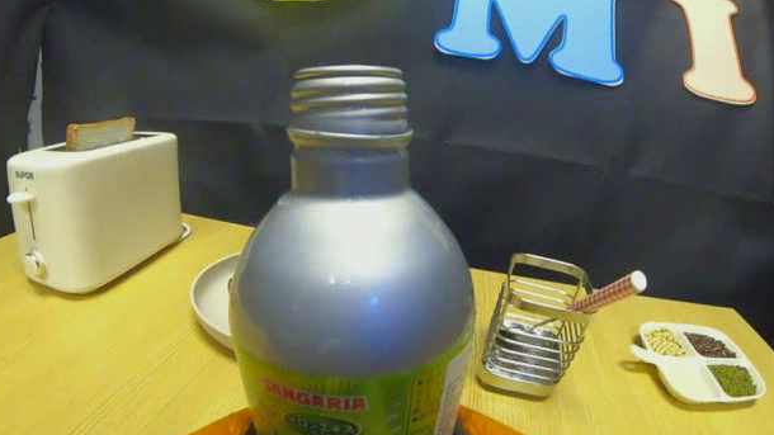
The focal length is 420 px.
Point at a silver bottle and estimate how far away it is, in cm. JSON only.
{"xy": [353, 291], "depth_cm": 8.0}
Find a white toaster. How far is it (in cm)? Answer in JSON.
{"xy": [93, 198], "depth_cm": 36.5}
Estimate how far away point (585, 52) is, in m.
0.52
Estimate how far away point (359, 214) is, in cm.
8.6
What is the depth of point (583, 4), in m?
0.49
